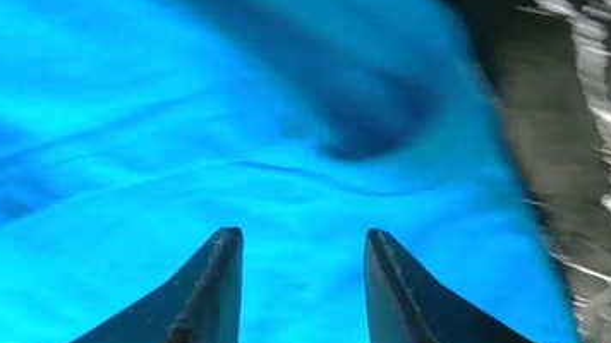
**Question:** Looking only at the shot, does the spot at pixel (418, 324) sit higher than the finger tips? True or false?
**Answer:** false

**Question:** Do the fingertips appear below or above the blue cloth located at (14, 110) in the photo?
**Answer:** below

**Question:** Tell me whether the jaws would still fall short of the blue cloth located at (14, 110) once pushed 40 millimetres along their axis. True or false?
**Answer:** true

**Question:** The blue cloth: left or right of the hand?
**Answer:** left

